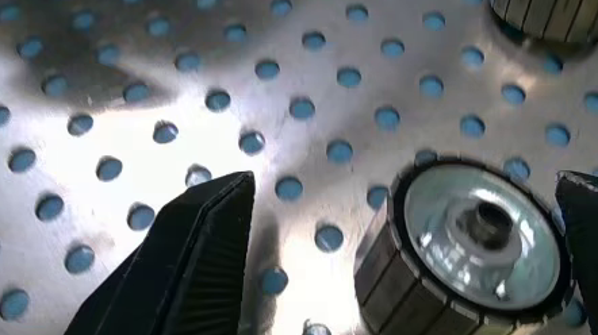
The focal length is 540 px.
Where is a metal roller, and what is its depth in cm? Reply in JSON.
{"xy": [464, 269], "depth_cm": 8.7}
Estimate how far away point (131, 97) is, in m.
0.13
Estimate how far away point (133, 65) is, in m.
0.14
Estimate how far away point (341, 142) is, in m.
0.13
